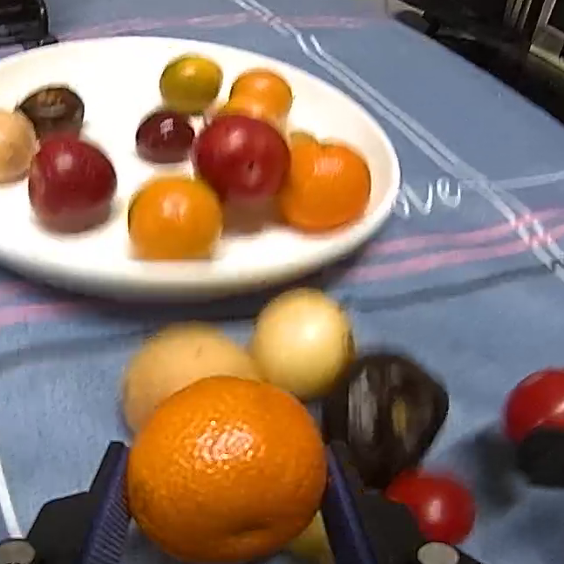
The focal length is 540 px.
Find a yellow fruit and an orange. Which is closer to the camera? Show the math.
Yellow fruit: pixel (187, 351), depth ≈ 16.5 cm
Orange: pixel (226, 465), depth ≈ 10.1 cm
Depths: 10.1 < 16.5
Closer to the camera: orange
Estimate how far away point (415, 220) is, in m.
0.276
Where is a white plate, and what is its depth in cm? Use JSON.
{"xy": [115, 76], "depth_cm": 33.1}
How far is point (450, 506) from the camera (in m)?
0.140
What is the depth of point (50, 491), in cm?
15.4
